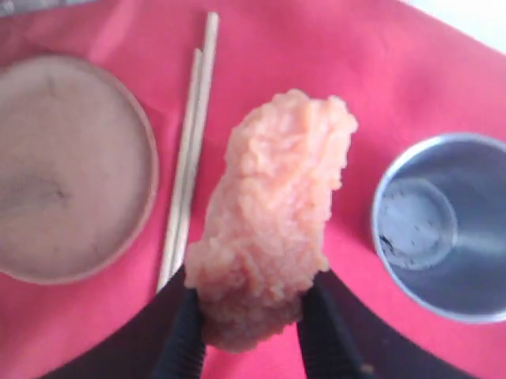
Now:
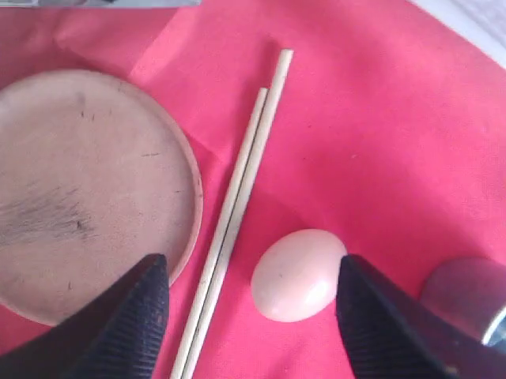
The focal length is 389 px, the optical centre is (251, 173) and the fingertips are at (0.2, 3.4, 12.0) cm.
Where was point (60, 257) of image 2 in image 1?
[47, 224]
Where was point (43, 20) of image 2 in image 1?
[16, 25]
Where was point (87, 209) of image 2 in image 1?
[64, 178]
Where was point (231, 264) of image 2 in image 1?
[192, 212]
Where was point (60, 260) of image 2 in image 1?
[47, 226]
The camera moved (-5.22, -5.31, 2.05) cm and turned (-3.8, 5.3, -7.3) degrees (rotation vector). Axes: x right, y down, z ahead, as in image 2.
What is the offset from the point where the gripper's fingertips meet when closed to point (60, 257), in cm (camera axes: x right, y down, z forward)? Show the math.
Same point in image 1: (47, 224)
Lens distortion: small
Without the rotation = (47, 224) rotated by (3.8, -5.3, 7.3) degrees = (-4, 170)
Parallax in y = 170 - 257 = -87 px
Pixels from centre = 170 - 173 = -3 px
Depth = (focal length * move down - pixels from centre * move ahead) / parallax = (389 * (-5.31) - (-3) * 2.05) / (-87) = (-2065.59 - (-6.15)) / (-87) = -2059.44 / (-87) = 23.7 cm
Right of the camera = (x - centre x) * depth / focal length = (60 - 251) * 23.7 / 389 = -11.6 cm
Down from the camera = (y - centre y) * depth / focal length = (257 - 173) * 23.7 / 389 = 5.1 cm
From the fingertips = (right, down, depth) - fingertips = (-11.6, 5.1, 23.7) - (0.2, 3.4, 12.0) = (-11.8, 1.7, 11.7) cm
Between the fingers? no
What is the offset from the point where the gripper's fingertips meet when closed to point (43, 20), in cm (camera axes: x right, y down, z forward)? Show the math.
Same point in image 1: (16, 25)
Lens distortion: small
Without the rotation = (16, 25) rotated by (3.8, -5.3, 7.3) degrees = (-20, -50)
Parallax in y = -50 - 20 = -70 px
Pixels from centre = -50 - 173 = -223 px
Depth = (focal length * move down - pixels from centre * move ahead) / parallax = (389 * (-5.31) - (-223) * 2.05) / (-70) = (-2065.59 - (-457.15)) / (-70) = -1608.44 / (-70) = 23.0 cm
Right of the camera ~ -12.1 cm
Down from the camera ~ -9.0 cm
From the fingertips = (right, down, depth) - fingertips = (-12.1, -9.0, 23.0) - (0.2, 3.4, 12.0) = (-12.3, -12.4, 11.0) cm
Between the fingers? no
